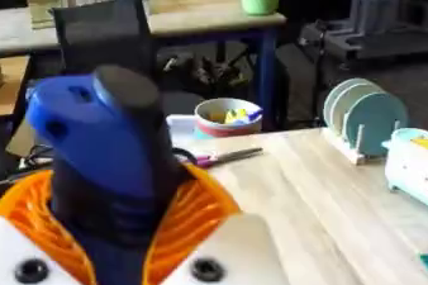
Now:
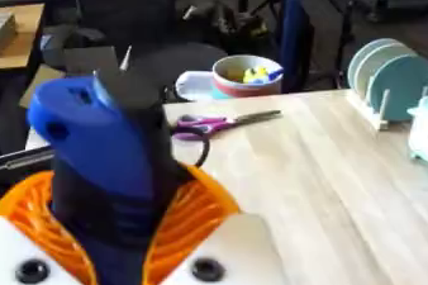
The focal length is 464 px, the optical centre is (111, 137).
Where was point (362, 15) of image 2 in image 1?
[334, 66]
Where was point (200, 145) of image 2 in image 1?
hidden
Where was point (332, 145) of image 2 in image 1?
[313, 178]
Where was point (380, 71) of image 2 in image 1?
[354, 108]
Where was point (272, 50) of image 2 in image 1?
[251, 98]
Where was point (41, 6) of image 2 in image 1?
[26, 58]
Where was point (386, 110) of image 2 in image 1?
[362, 145]
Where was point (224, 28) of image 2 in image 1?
[204, 78]
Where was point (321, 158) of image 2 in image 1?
[303, 191]
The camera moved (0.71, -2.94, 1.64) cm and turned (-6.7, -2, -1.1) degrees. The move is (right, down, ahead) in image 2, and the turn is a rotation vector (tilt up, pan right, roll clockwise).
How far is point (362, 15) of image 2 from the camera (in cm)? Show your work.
In image 1: (334, 66)
Lens distortion: small
Corrected for the turn = (334, 66) rotated by (6.7, 2, 1.1) degrees = (362, 12)
Shift in y = 12 - 15 = -3 px, too small to triangulate
Depth by eye ~ 366.8 cm
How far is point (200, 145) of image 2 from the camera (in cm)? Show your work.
In image 1: hidden, so can't triangulate
Depth by eye ~ 85.7 cm
